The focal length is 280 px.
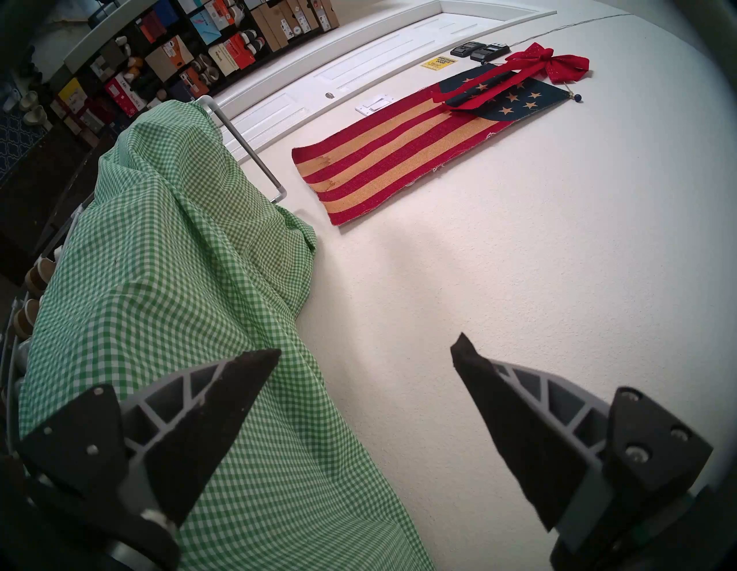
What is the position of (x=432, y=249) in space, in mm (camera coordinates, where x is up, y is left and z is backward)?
(54, -124, -509)

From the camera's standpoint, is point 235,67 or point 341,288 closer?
point 341,288

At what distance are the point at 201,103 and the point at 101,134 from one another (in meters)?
1.767

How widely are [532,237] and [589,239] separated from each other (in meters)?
0.093

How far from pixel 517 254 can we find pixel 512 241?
2.9cm

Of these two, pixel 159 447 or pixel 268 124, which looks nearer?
pixel 159 447

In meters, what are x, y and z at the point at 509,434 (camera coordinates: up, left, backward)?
(-0.044, -0.041, -0.073)

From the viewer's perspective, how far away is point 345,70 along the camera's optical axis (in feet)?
4.487

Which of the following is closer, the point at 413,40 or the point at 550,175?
the point at 550,175

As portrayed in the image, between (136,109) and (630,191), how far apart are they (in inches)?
91.95

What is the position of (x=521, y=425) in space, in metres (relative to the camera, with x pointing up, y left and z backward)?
(-0.039, -0.041, -0.067)

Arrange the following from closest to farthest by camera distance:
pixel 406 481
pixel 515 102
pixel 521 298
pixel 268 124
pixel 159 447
pixel 159 447
pixel 406 481
pixel 521 298
pixel 515 102
pixel 268 124

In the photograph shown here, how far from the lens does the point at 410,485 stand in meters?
0.329

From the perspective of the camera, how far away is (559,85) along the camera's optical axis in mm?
660

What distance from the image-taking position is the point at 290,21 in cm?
150.5

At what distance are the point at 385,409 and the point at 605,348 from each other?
315 mm

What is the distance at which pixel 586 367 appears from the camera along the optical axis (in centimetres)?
33.1

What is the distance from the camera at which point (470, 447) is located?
0.331 metres

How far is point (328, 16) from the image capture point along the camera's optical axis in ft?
5.192

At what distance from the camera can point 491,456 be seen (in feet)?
1.041

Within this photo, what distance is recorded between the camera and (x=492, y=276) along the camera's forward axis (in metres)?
0.445

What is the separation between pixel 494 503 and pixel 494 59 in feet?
3.897

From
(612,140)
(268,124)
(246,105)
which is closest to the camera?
(612,140)
